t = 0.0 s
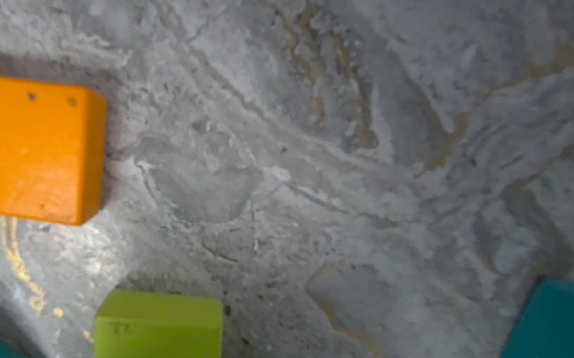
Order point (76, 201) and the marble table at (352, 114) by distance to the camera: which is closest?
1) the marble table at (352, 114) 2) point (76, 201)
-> 2)
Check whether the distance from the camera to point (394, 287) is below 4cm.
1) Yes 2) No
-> 2)
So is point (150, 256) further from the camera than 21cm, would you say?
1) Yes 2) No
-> 2)
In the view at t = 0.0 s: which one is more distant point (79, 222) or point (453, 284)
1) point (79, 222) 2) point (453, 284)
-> 2)
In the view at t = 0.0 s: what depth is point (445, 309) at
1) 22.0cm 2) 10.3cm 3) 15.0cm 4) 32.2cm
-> 2)
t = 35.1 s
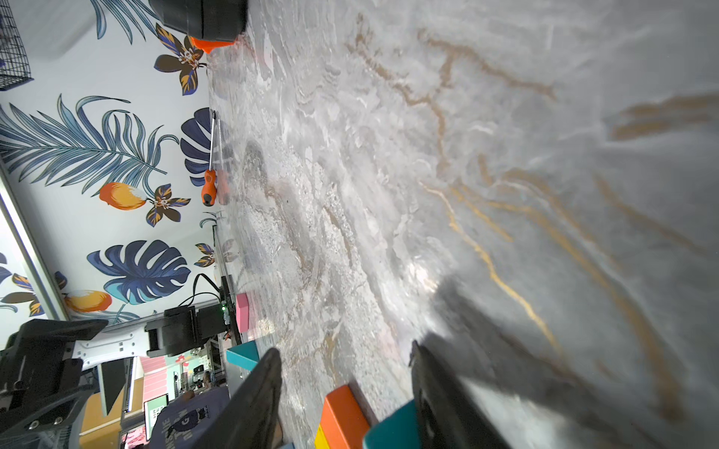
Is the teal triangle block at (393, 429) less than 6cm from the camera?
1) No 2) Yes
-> 1)
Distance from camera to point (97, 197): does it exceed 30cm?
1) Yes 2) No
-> 1)
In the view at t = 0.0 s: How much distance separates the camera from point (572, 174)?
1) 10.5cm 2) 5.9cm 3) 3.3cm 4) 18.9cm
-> 1)
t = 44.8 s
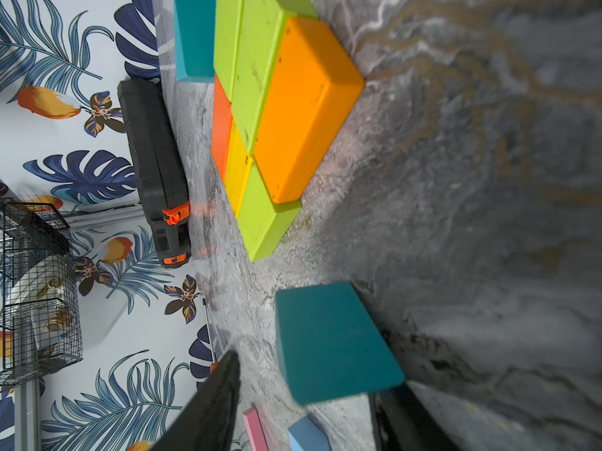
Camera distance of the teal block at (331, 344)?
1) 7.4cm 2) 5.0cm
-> 1)
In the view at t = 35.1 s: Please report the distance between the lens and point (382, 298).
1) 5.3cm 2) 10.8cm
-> 2)
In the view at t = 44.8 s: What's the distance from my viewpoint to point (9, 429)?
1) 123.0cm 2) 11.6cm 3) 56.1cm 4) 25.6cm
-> 3)
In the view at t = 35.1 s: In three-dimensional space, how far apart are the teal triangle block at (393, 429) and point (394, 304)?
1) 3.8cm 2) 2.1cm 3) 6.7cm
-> 1)
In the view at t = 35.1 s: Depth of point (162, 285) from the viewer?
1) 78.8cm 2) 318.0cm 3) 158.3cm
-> 1)
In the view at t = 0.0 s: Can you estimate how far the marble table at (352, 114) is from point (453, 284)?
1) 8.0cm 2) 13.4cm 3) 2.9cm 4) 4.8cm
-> 4)
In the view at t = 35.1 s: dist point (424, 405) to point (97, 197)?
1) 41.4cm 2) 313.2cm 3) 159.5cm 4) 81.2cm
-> 4)
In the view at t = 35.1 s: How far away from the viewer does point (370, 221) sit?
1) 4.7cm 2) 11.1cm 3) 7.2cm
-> 2)
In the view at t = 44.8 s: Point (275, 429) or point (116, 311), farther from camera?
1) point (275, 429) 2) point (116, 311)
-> 2)
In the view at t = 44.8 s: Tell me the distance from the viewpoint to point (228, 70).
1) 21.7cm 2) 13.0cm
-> 2)
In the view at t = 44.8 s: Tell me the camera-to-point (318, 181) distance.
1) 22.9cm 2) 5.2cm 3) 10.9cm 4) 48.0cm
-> 3)
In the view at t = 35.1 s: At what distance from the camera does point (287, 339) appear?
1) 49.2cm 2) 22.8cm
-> 2)
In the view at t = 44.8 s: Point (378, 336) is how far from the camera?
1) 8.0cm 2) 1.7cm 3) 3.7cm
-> 1)
